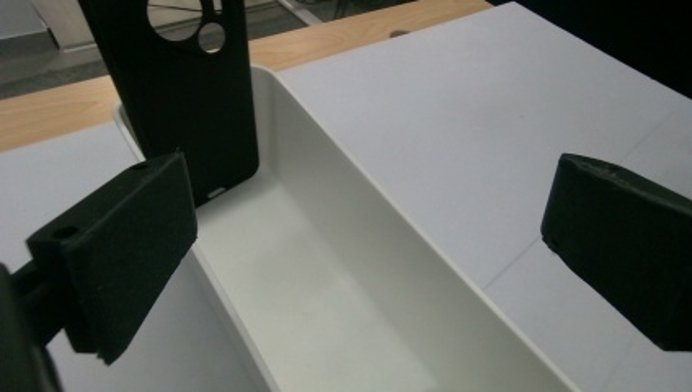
Q: In this picture, how far from the camera is pixel [276, 155] (m)? Digits only.
A: 0.275
Q: Pick the nearer of pixel [261, 320] and pixel [448, 231].
A: pixel [261, 320]
Q: Compute the depth of pixel [376, 97] in camera coordinates. (in m) Digits only.
A: 0.389
Q: How far away from the viewer does pixel [488, 262] sit (m)? Digits only.
A: 0.279
Q: Tell me the distance between the camera and pixel [226, 286]. (in m) Digits only.
A: 0.234
Q: Where along the depth axis is pixel [630, 338], counting from the camera (m)? Digits only.
A: 0.259
Q: Quick check: how far is pixel [226, 286] from pixel [276, 155] (m)? Digits only.
A: 0.103
